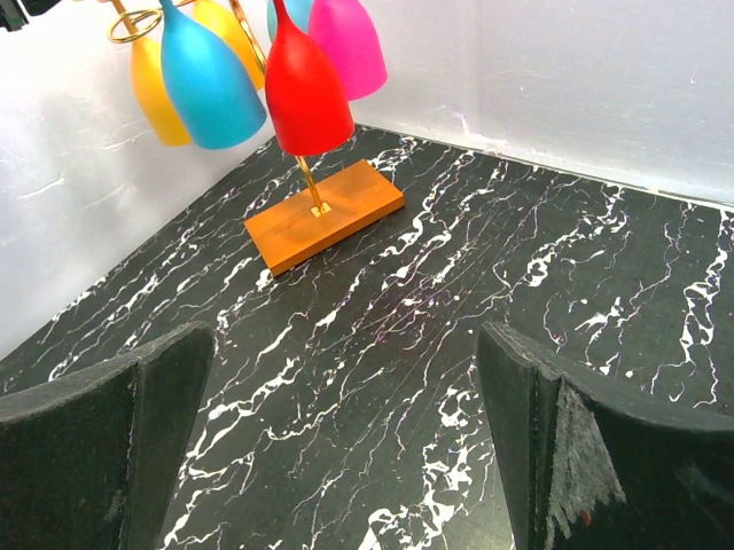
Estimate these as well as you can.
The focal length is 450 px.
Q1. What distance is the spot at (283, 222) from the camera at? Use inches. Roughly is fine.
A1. That's 26in.

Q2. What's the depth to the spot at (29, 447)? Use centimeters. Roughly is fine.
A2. It's about 7cm away.

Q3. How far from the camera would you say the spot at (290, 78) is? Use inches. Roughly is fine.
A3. The camera is 16in from the spot at (290, 78).

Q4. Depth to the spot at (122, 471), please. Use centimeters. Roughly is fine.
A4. 9cm.

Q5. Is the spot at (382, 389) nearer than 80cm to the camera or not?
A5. yes

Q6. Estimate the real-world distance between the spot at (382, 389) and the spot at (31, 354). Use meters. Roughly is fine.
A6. Around 0.51m.

